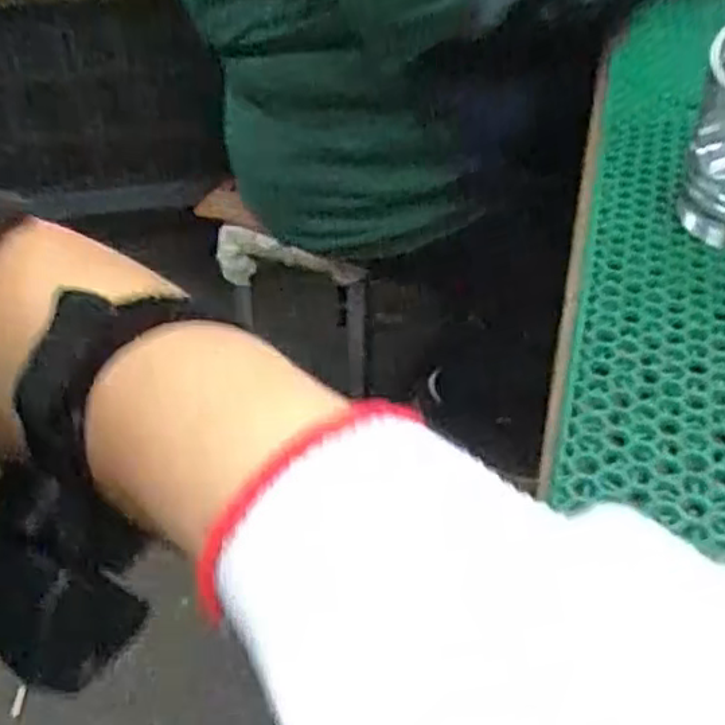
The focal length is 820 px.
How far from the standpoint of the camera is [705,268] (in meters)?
0.426

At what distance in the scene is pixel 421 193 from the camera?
92.0 centimetres

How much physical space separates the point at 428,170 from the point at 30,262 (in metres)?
0.687

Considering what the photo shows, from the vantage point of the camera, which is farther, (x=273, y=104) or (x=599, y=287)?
(x=273, y=104)

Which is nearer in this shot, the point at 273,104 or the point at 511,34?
the point at 511,34

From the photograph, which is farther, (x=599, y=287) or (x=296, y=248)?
(x=296, y=248)

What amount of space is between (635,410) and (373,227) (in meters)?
0.650

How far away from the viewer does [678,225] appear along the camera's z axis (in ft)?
1.491

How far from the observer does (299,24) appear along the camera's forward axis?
805 mm

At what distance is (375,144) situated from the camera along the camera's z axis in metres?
0.843

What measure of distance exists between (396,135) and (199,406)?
0.663m

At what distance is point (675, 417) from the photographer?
1.138 ft

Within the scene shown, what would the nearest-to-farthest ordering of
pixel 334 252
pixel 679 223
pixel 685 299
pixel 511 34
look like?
pixel 685 299 → pixel 679 223 → pixel 511 34 → pixel 334 252

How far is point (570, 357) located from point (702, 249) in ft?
0.384

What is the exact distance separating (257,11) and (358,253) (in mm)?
286

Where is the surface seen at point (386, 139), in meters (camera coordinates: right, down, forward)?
(0.024, -0.221, 0.836)

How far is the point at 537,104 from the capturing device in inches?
33.74

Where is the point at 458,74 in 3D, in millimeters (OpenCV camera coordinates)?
(87, -260, 768)

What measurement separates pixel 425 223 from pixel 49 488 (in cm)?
79.9

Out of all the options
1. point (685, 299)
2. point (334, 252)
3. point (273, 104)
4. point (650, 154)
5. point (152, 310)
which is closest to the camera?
point (152, 310)

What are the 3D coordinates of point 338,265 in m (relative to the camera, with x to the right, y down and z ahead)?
(-0.030, -0.120, 1.040)

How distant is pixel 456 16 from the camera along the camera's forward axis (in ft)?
2.218

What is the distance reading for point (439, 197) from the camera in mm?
938
